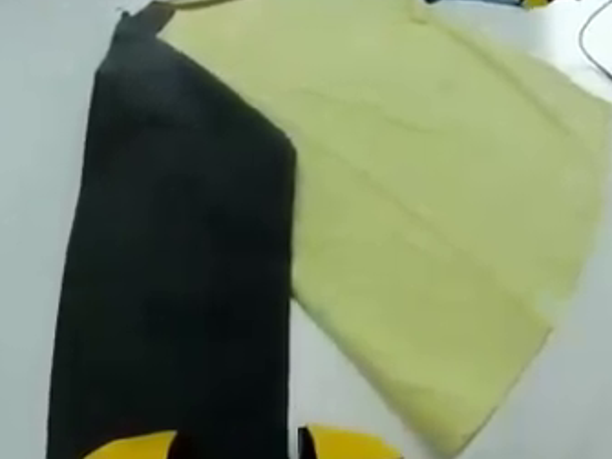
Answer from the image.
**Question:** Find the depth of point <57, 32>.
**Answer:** About 0.337 metres

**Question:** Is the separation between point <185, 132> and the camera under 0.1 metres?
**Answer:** Nope

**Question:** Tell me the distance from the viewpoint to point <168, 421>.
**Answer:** About 0.118 metres

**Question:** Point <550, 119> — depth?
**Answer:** About 0.257 metres

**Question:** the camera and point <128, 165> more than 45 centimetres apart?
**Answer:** Nope

